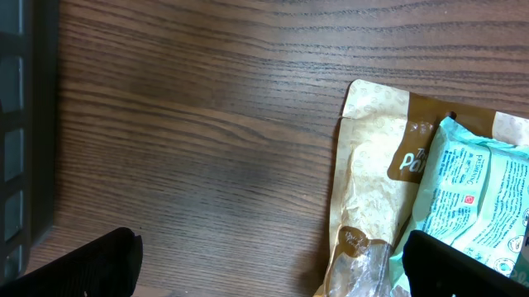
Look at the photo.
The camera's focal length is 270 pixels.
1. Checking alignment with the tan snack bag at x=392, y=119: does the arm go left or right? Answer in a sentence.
To bring the tool in line with the tan snack bag at x=392, y=119, nudge it right.
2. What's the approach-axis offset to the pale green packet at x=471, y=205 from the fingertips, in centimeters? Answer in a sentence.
Depth-wise, along the approach, the pale green packet at x=471, y=205 lies in front of the fingers by 7.0 centimeters.
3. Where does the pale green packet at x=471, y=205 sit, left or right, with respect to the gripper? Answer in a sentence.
For alignment with the pale green packet at x=471, y=205, the direction of travel is right.
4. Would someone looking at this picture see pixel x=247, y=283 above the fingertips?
No.
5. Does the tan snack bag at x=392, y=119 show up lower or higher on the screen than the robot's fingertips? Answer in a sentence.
In the picture, the tan snack bag at x=392, y=119 appears higher than the robot's fingertips.
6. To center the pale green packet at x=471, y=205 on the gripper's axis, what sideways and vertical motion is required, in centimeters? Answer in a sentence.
In the gripper's frame, pointing the fingers straight at the pale green packet at x=471, y=205 calls for a shift of 13.6 centimeters right and 3.8 centimeters down.
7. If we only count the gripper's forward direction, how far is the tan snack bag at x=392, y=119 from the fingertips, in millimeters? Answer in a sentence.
For the fingertips to be even with the tan snack bag at x=392, y=119, the arm must advance 107 millimeters.
